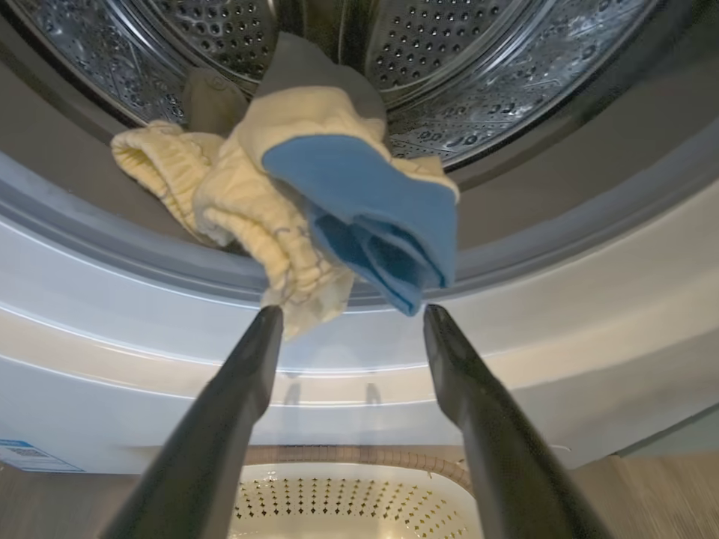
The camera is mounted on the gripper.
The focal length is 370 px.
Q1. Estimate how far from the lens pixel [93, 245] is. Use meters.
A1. 0.156 m

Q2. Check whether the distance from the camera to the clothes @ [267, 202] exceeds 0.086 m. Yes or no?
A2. yes

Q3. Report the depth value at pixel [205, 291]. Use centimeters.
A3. 18.0 cm

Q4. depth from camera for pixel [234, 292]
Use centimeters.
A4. 18.2 cm

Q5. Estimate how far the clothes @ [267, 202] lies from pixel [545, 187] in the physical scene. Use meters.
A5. 0.110 m

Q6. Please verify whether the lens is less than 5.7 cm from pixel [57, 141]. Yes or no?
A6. no

